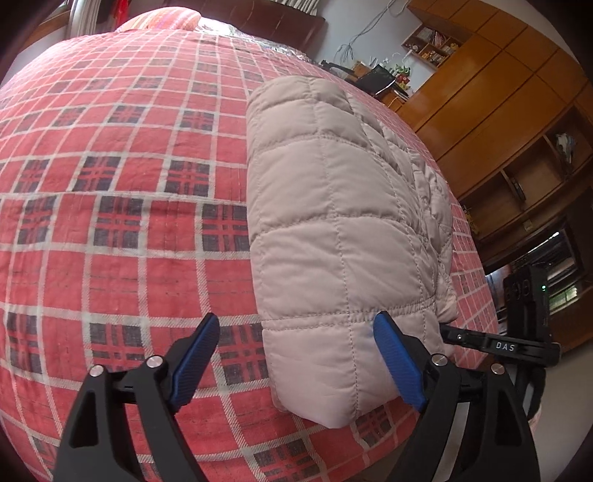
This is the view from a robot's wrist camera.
Operator: Find the depth of the spot at pixel 156,332.
Robot: 11.5 cm
Operator: distance camera the spot at pixel 456,151
Robot: 135.9 cm
Operator: Compute the depth of the spot at pixel 170,146 in camera coordinates.
Robot: 17.1 cm
Operator: If I'm looking through this camera, how far away is the spot at pixel 352,227?
Robot: 12.4 cm
Operator: How far into the scene is the spot at pixel 172,174, counting from the camera?
Robot: 16.2 cm
Operator: Please give distance of the spot at pixel 154,211 from the spot at pixel 172,174.
Robot: 3.9 cm
